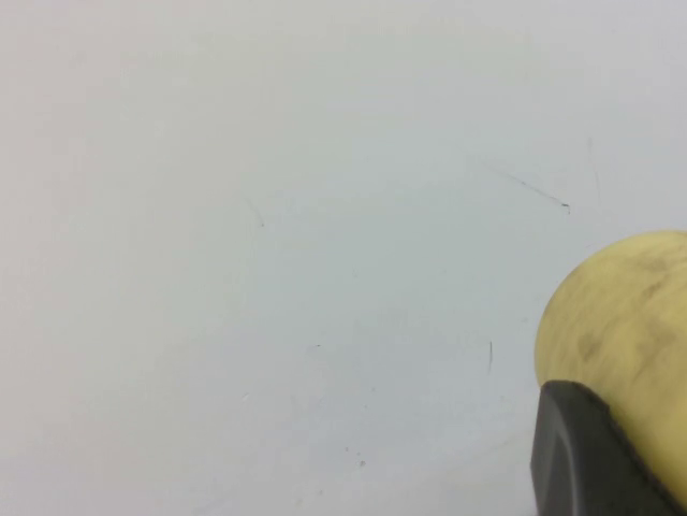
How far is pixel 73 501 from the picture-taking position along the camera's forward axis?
0.478 metres

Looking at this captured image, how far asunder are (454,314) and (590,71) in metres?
0.234

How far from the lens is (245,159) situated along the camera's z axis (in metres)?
0.470

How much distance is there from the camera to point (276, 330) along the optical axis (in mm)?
517

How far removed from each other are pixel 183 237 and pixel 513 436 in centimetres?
38.9

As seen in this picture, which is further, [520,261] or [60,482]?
[520,261]

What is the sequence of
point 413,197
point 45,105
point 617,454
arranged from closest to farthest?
point 617,454, point 45,105, point 413,197

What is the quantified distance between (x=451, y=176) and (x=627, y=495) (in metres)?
0.473

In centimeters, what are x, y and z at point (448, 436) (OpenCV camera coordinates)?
(9.6, 16.3, 61.7)

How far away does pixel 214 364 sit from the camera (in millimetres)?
501

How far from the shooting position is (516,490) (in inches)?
26.23

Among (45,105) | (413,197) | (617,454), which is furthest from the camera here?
(413,197)

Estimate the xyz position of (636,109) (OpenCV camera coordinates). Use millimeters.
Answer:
(253, -136, 575)

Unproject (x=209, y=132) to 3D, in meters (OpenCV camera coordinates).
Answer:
(-0.095, -0.092, 0.457)

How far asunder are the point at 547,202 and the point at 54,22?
1.331 ft

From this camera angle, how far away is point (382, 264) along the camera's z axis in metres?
0.540

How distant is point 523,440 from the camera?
659mm

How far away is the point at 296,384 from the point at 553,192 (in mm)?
276

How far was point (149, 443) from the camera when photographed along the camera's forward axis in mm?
495

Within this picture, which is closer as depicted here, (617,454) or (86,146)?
(617,454)

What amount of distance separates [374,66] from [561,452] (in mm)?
423

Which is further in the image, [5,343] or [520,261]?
[520,261]

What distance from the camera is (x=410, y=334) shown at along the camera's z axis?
572 mm
